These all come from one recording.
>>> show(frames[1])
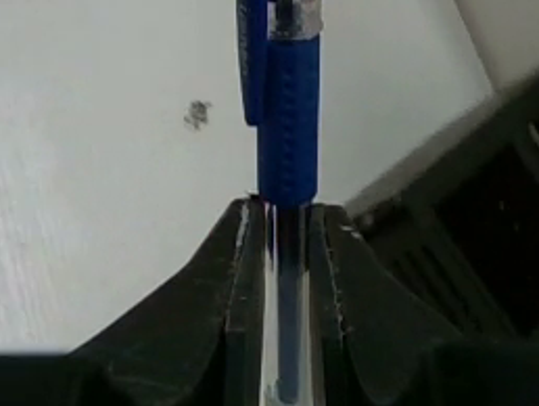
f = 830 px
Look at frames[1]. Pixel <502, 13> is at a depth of 61.7 cm.
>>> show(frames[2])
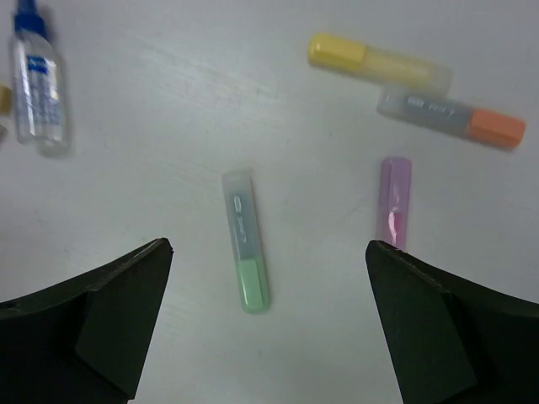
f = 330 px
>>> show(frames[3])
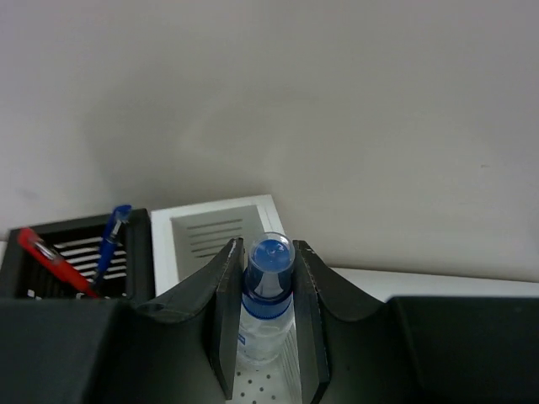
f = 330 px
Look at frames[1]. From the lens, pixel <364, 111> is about 56.6 cm away.
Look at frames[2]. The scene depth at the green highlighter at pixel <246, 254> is 27.0 cm.
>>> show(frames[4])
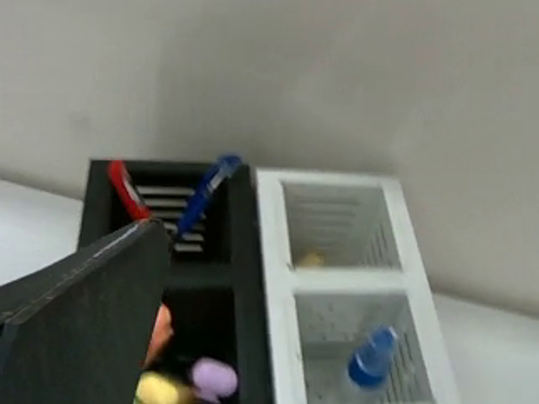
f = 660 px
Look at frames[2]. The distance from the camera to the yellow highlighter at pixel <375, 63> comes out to 26.5 cm.
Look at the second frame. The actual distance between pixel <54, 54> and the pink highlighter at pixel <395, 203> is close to 31.6 cm.
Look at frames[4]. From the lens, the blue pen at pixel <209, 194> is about 46.3 cm away.
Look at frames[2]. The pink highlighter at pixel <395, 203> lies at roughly 26.3 cm from the camera.
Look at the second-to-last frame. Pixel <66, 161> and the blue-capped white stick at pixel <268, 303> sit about 26.0 cm from each other.
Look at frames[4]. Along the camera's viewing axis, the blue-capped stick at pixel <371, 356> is 38.0 cm out.
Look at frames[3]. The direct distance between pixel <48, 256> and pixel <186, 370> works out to 25.5 cm.
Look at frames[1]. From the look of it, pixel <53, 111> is 45.6 cm from the camera.
